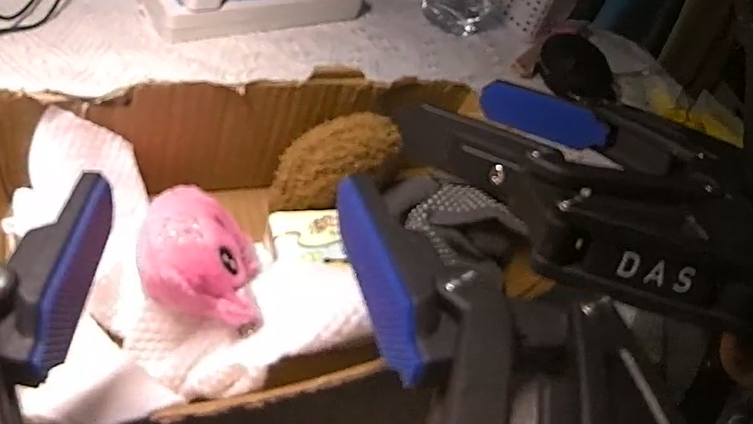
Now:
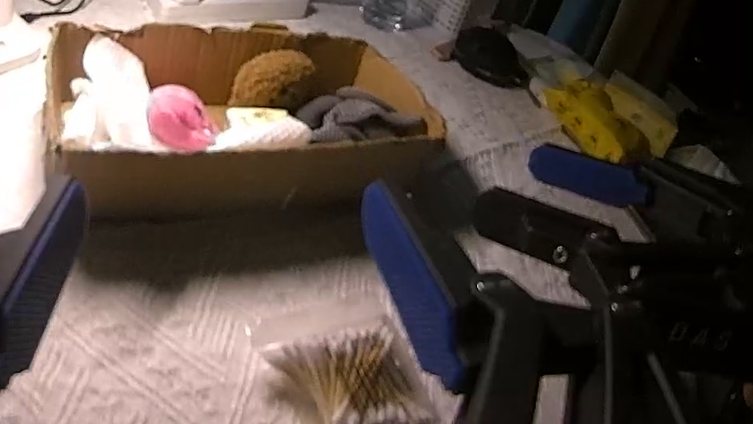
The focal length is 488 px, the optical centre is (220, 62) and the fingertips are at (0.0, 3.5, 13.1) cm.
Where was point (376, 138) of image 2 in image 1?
[484, 244]
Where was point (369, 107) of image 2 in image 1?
[482, 205]
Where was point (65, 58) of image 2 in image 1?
out of view
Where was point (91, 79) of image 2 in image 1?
[40, 191]
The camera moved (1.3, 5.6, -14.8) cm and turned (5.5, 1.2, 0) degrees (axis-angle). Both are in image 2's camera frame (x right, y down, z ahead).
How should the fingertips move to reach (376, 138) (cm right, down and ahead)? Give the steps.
Same point in image 1: (484, 244)
Lens distortion: too large to triangulate
Depth by eye ≈ 35.2 cm
Right of the camera ≈ 11.8 cm
Down from the camera ≈ 5.7 cm
Offset = (right, down, depth) − fingertips = (11.8, 5.7, 35.2) − (0.0, 3.5, 13.1) = (11.8, 2.2, 22.1) cm
Between the fingers? no
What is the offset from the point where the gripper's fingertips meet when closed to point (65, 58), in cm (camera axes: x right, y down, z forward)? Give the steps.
Same point in image 1: out of view, so can't triangulate
Depth by eye ≈ 32.8 cm
Right of the camera ≈ -10.8 cm
Down from the camera ≈ -0.3 cm
Offset = (right, down, depth) − fingertips = (-10.8, -0.3, 32.8) − (0.0, 3.5, 13.1) = (-10.8, -3.8, 19.7) cm
Between the fingers? no
